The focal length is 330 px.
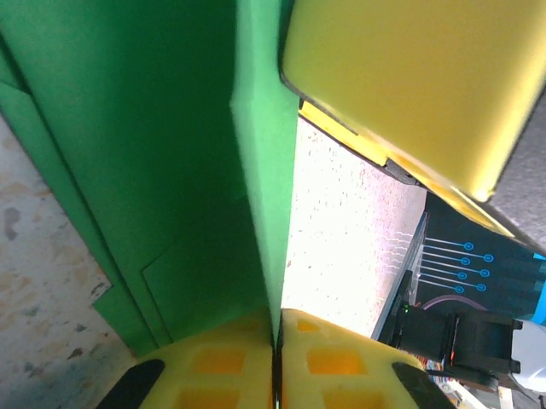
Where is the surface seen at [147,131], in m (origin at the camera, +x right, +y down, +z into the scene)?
(-0.026, -0.015, 0.068)

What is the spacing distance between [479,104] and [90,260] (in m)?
0.071

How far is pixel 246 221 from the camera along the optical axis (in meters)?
0.100

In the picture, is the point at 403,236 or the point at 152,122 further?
the point at 403,236

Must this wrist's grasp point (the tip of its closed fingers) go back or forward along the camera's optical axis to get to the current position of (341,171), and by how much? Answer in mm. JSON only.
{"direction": "forward", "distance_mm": 90}

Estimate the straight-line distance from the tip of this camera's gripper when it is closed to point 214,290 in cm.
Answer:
2.0

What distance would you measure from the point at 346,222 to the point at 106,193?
0.541ft

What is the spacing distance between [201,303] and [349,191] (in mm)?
133

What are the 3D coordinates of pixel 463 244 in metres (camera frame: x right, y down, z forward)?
(0.404, 0.087, 0.699)

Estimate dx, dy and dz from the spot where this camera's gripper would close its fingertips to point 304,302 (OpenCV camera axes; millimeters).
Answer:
(14, 15, 73)

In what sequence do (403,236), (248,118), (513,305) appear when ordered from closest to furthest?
1. (248,118)
2. (403,236)
3. (513,305)

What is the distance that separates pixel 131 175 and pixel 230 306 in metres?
0.054

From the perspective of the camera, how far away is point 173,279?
0.081 meters

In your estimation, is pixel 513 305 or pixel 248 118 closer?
pixel 248 118

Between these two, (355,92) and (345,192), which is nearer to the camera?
(355,92)

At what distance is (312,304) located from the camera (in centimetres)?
17.8

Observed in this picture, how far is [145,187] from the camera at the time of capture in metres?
0.070

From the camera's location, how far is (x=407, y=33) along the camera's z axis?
4.7cm

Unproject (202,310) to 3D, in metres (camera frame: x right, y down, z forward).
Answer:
(-0.020, 0.030, 0.092)

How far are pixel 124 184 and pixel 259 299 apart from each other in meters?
0.064

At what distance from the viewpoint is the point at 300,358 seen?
0.064 metres

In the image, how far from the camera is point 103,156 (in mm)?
61

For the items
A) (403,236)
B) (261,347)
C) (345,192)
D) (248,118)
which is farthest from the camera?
(403,236)

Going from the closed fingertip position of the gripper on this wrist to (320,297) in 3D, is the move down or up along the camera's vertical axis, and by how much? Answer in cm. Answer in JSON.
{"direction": "down", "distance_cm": 1.9}

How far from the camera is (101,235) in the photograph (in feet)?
0.211

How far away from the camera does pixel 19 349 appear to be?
0.055 metres

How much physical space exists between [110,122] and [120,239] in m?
0.023
